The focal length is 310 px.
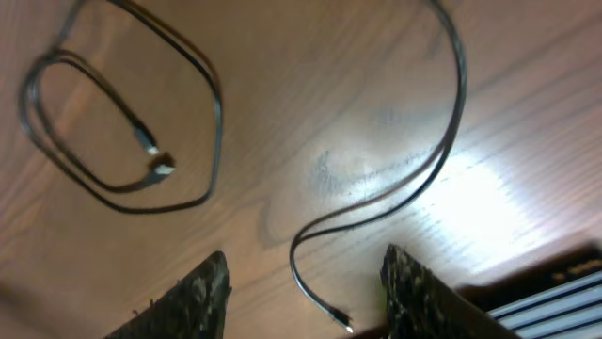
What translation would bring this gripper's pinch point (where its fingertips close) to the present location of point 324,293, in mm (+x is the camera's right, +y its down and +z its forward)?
(29, 100, 233)

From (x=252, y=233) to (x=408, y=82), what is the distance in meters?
0.20

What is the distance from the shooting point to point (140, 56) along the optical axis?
24.5 centimetres

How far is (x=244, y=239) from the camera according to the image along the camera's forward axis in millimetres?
316

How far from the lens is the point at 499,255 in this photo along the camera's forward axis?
261 millimetres

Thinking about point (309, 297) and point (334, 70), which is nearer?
point (334, 70)

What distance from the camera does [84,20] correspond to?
24.0 centimetres

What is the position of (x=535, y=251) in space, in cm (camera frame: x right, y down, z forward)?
(19.8, 7.0, 25.2)

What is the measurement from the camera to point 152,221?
13.09 inches

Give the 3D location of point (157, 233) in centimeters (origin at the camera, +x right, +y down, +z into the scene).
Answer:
(-15.7, 7.2, 33.9)

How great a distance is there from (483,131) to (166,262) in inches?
13.84

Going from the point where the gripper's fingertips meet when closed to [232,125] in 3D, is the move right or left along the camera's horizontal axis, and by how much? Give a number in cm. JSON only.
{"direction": "left", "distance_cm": 5.5}

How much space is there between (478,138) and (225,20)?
201 mm

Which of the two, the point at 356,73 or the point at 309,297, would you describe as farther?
the point at 309,297

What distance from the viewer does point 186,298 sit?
6.8 centimetres

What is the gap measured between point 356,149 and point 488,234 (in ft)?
0.44

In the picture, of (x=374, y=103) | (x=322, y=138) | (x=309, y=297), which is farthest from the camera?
(x=309, y=297)

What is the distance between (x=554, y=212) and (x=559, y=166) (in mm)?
40

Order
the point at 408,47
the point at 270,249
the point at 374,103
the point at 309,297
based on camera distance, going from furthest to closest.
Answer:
1. the point at 309,297
2. the point at 270,249
3. the point at 374,103
4. the point at 408,47

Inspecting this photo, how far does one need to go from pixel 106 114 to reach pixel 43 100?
0.221 ft

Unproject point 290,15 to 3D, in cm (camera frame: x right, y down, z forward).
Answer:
(-0.6, -10.4, 20.7)

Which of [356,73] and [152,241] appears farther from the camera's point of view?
[152,241]

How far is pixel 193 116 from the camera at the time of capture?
0.853 ft

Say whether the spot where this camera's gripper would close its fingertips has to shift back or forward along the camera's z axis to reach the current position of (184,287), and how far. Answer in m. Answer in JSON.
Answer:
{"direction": "back", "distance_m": 0.024}

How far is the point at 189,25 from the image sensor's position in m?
0.23

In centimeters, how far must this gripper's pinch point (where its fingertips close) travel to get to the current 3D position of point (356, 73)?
16.3

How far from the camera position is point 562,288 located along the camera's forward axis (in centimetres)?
25.1
